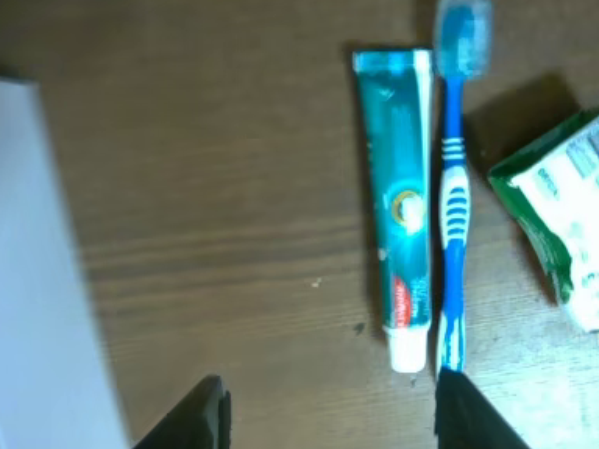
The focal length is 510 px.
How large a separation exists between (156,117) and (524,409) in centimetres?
23.5

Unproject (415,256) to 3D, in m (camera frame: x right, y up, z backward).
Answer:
(0.052, -0.014, -0.225)

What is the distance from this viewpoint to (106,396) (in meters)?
0.256

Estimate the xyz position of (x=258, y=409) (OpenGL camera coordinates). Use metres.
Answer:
(-0.021, -0.095, -0.261)

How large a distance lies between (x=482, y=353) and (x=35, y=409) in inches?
7.98

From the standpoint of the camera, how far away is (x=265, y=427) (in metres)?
0.263

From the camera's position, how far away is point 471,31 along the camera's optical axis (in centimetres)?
20.7

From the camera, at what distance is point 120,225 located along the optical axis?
244 mm

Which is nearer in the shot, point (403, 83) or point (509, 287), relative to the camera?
point (403, 83)

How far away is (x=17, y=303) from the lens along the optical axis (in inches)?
7.63

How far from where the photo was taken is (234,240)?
0.802 ft

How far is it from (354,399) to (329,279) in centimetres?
6.6

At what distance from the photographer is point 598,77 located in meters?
0.228

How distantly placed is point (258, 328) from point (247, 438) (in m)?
0.061

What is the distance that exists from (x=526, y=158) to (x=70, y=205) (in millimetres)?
208

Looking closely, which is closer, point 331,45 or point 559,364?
point 331,45

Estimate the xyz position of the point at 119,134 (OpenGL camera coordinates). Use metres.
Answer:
(-0.083, 0.042, -0.236)

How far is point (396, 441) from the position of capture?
0.264 m

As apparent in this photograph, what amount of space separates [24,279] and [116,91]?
9.2 centimetres

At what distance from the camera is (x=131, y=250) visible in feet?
0.807

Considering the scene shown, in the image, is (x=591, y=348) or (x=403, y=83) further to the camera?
(x=591, y=348)
